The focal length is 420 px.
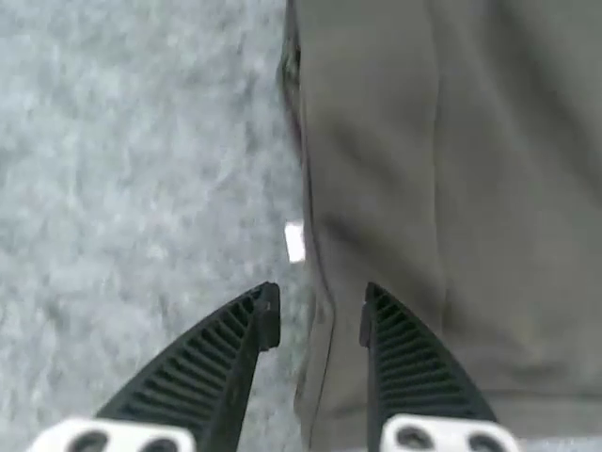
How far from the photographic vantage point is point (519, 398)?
181 mm

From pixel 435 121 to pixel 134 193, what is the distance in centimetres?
12.3

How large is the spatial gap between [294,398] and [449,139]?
0.13 meters

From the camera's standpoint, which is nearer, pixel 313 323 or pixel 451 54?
pixel 451 54

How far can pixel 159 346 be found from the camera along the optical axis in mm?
185

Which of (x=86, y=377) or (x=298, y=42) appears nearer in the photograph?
(x=298, y=42)

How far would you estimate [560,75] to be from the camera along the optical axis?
0.16m

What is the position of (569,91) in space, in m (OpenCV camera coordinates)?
(0.099, -0.051, 0.161)

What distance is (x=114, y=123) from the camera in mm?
166

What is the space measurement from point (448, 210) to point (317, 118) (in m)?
0.06

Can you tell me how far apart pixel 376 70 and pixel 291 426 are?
0.16 meters

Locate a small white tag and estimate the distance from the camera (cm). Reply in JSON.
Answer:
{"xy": [293, 242], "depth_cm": 17.9}

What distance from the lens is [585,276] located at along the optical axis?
0.573ft

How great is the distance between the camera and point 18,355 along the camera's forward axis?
183mm

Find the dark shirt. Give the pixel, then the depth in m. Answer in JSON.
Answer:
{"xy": [452, 187], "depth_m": 0.169}

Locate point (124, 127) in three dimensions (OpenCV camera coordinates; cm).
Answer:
(-7.2, -3.9, 16.6)

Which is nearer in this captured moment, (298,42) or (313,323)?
(298,42)

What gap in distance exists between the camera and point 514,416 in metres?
0.18

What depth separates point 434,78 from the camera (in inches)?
6.35
